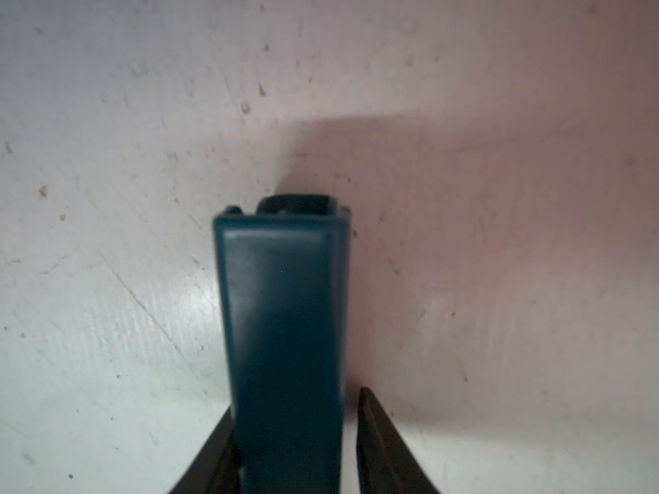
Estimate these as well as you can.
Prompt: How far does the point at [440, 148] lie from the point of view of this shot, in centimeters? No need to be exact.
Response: around 8 cm

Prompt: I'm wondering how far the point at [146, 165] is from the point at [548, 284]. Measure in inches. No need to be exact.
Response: around 5 in

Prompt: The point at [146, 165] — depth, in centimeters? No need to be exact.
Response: around 8 cm

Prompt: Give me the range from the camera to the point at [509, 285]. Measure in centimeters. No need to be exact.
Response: around 9 cm

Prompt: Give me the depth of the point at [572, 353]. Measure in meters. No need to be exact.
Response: around 0.09 m

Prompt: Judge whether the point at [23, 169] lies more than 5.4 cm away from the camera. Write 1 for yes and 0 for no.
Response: 1

